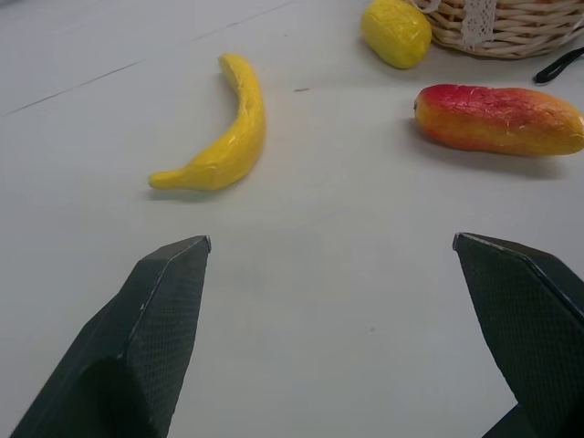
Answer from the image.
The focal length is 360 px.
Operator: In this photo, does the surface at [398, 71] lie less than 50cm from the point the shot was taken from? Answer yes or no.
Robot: Yes.
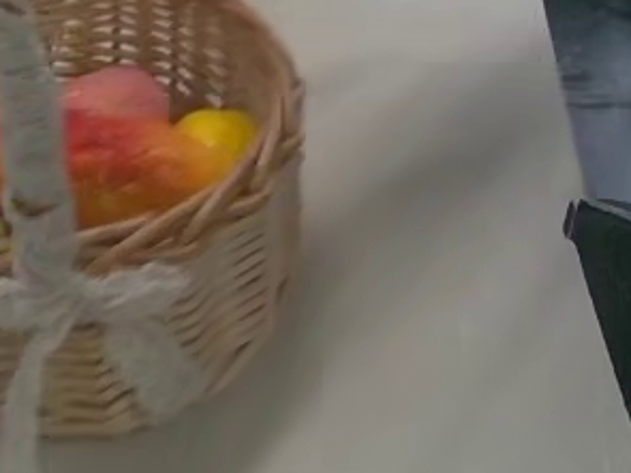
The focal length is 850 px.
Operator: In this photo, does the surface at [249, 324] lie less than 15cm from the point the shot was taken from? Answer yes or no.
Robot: No.
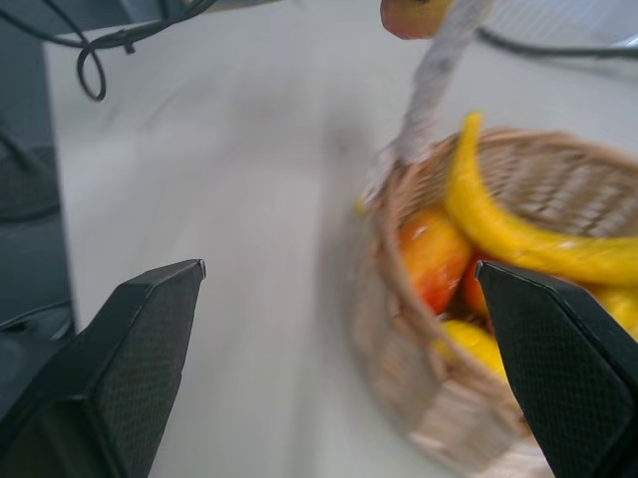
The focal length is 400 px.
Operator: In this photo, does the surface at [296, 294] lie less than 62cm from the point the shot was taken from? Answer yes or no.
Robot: Yes.
